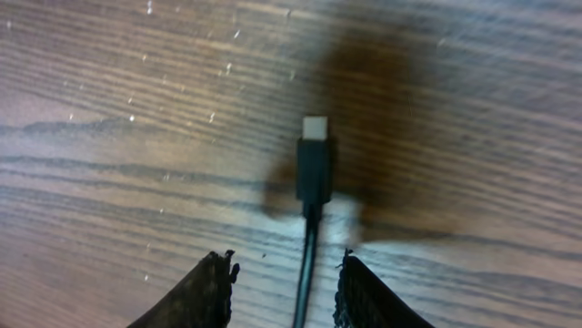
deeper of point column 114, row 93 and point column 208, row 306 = Point column 114, row 93
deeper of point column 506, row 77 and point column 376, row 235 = Point column 376, row 235
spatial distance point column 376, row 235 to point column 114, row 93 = 114 mm
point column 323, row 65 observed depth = 90 mm
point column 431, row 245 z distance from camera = 99 mm
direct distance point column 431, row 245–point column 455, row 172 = 27 mm
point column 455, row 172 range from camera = 89 mm
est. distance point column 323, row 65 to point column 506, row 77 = 49 mm
